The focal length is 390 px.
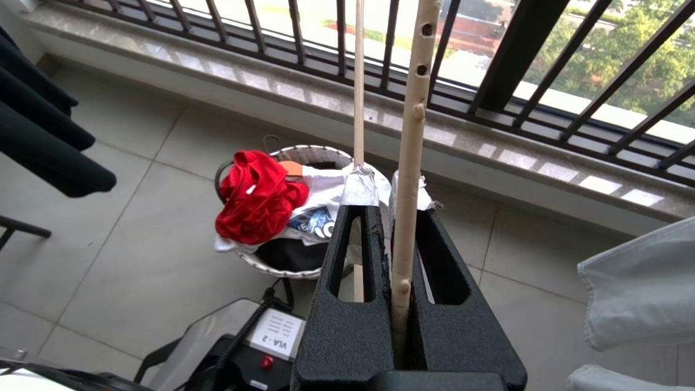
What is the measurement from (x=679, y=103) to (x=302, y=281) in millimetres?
1050

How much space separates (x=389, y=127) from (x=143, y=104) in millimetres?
983

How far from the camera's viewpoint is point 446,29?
868mm

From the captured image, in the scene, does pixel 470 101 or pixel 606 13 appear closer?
pixel 606 13

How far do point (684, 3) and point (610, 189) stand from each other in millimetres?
513

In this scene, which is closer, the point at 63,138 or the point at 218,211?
the point at 63,138

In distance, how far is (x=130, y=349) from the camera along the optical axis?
1.204m

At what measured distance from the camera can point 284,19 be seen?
108.7cm

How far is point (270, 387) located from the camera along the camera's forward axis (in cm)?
92.6

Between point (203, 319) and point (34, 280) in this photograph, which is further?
point (34, 280)

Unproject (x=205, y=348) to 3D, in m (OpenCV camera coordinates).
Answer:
(-0.342, 0.370, 0.957)

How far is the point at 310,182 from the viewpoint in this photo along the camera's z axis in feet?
3.336

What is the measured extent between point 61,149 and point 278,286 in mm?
716

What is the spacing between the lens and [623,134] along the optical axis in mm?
1044

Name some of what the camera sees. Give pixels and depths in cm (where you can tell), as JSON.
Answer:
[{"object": "thin cream-white hanger", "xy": [410, 159]}, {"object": "laundry basket", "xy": [315, 151], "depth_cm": 106.1}, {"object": "red garment", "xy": [255, 198], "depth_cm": 90.0}]

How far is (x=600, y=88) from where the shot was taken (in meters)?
0.932

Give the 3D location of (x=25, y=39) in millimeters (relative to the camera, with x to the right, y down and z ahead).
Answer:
(-1164, -565, 1430)

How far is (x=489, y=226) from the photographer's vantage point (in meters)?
1.291
